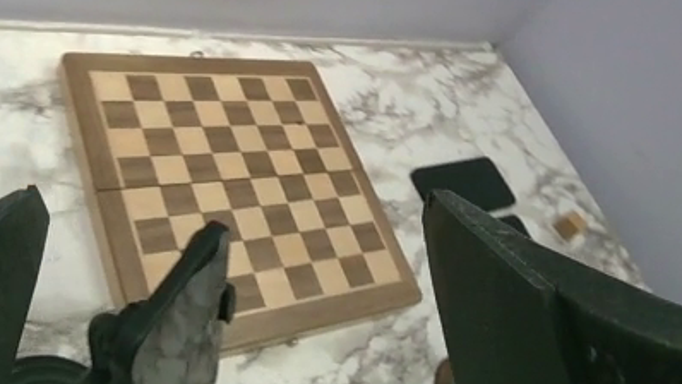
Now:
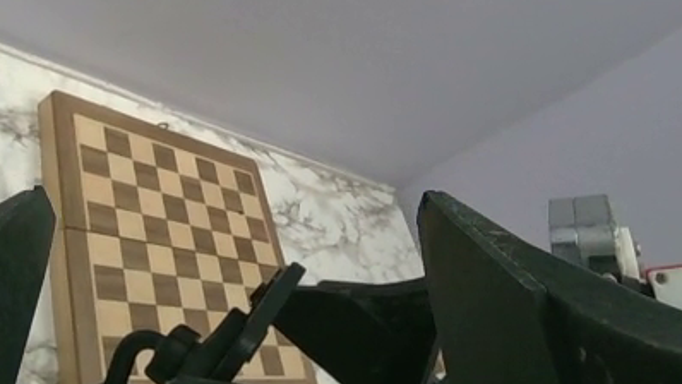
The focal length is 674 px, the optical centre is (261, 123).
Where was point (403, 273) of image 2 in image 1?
[520, 136]
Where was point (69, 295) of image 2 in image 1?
[112, 257]
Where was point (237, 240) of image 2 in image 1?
[299, 154]
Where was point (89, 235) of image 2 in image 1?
[125, 192]
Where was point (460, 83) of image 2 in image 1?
out of view
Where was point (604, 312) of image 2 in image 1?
on the gripper
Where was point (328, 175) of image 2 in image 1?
[410, 52]
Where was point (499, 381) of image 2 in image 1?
on the gripper
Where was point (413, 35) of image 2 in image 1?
out of view
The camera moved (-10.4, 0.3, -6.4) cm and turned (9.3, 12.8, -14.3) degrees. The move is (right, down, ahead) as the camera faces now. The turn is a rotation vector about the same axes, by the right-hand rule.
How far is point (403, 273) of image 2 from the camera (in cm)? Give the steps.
In image 1: (520, 136)
Lens distortion: small
With the camera's turn undone = (520, 136) rotated by (-9.3, -12.8, 14.3) degrees = (339, 286)
Parallax in x = 339 - 403 = -64 px
Pixels from centre = 339 - 261 = 78 px
Depth = (focal length × move right - pixels from centre × move ahead) / parallax = (674 × (-10.4) - 78 × (-6.4)) / (-64) = (-7009.6 - (-499.2)) / (-64) = -6510.4 / (-64) = 101.7 cm
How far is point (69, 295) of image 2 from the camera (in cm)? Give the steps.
In image 1: (112, 257)
Lens distortion: small
With the camera's turn undone = (112, 257) rotated by (-9.3, -12.8, 14.3) degrees = (-115, 324)
Parallax in x = -115 - 69 = -184 px
Pixels from centre = -115 - 261 = -376 px
Depth = (focal length × move right - pixels from centre × move ahead) / parallax = (674 × (-10.4) - (-376) × (-6.4)) / (-184) = (-7009.6 - 2406.4) / (-184) = -9416 / (-184) = 51.2 cm
